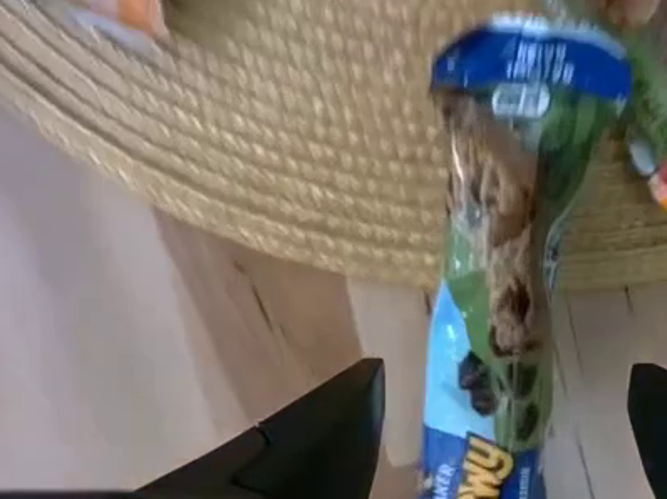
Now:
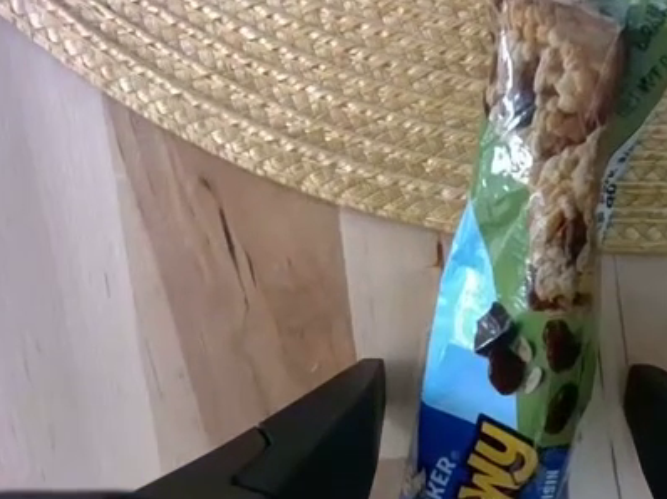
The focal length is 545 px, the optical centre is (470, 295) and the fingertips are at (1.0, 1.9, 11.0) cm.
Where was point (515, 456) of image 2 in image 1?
[496, 460]
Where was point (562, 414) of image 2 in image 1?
[528, 426]
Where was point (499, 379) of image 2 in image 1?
[478, 405]
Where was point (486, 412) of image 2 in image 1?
[472, 429]
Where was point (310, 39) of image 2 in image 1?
[309, 149]
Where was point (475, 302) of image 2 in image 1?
[455, 350]
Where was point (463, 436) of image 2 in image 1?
[457, 448]
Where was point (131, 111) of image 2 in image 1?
[175, 217]
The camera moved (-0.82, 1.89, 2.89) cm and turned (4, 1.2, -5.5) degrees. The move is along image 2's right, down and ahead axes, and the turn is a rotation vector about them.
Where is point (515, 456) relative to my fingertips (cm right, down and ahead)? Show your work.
Same point in image 1: (496, 460)
Lens distortion: small
Without the rotation = (496, 460) rotated by (-4, -1.2, 5.5) degrees = (467, 504)
Shift in x = 467 - 515 = -48 px
Pixels from centre = 467 - 470 = -3 px
Depth = (focal length × move right - pixels from centre × move ahead) / shift = (545 × (-0.82) - (-3) × 2.89) / (-48) = (-446.9 - (-8.67)) / (-48) = -438.23 / (-48) = 9.1 cm
Right of the camera = (x - centre x) × depth / focal length = (515 - 470) × 9.1 / 545 = 0.8 cm
Down from the camera = (y - centre y) × depth / focal length = (456 - 295) × 9.1 / 545 = 2.7 cm
Offset = (right, down, depth) - fingertips = (0.8, 2.7, 9.1) - (1.0, 1.9, 11.0) = (-0.2, 0.8, -1.9) cm
Would the fingertips close on that exact spot? yes
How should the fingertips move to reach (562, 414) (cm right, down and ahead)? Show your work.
Same point in image 1: (528, 426)
Lens distortion: small
Without the rotation = (528, 426) rotated by (-4, -1.2, 5.5) degrees = (503, 471)
Shift in x = 503 - 562 = -59 px
Pixels from centre = 503 - 470 = 33 px
Depth = (focal length × move right - pixels from centre × move ahead) / shift = (545 × (-0.82) - 33 × 2.89) / (-59) = (-446.9 - 95.37) / (-59) = -542.27 / (-59) = 9.2 cm
Right of the camera = (x - centre x) × depth / focal length = (562 - 470) × 9.2 / 545 = 1.6 cm
Down from the camera = (y - centre y) × depth / focal length = (414 - 295) × 9.2 / 545 = 2.0 cm
Offset = (right, down, depth) - fingertips = (1.6, 2.0, 9.2) - (1.0, 1.9, 11.0) = (0.6, 0.1, -1.8) cm
Would the fingertips close on that exact spot? yes
